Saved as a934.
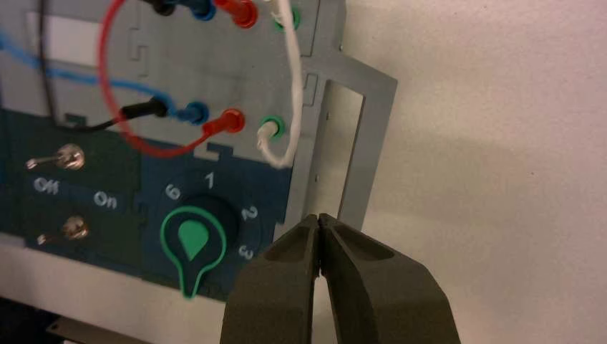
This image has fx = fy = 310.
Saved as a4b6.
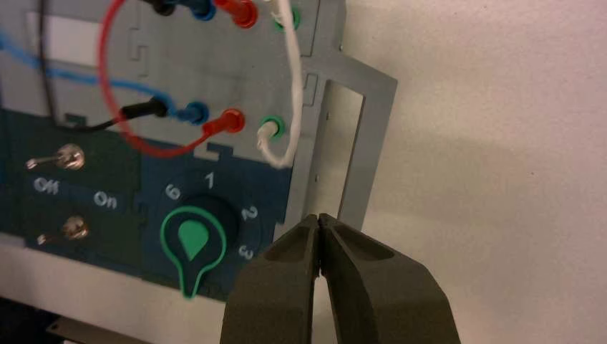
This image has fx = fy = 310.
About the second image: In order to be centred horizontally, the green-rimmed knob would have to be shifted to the right.
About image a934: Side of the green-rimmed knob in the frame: left.
